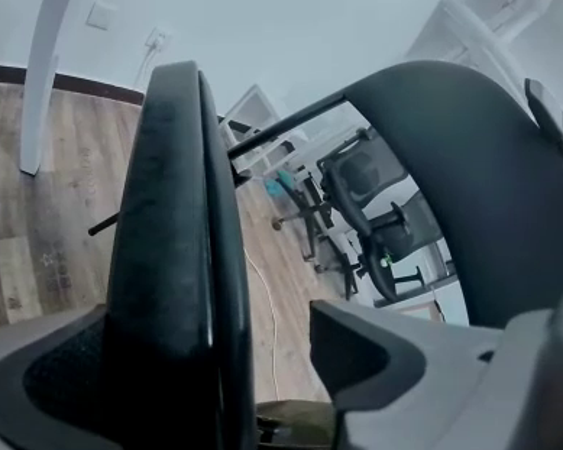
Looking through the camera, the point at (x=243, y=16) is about 730 mm away.
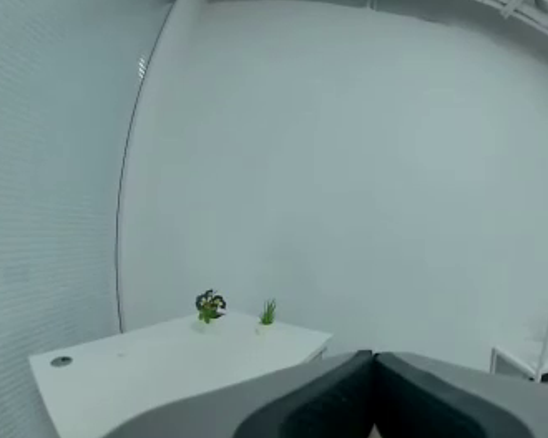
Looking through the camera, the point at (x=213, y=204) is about 1434 mm away.
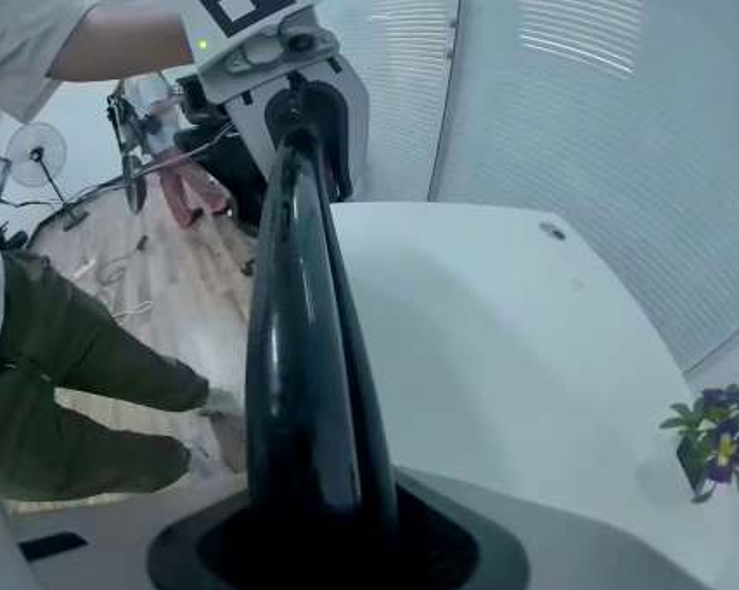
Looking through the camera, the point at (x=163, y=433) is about 826 mm away.
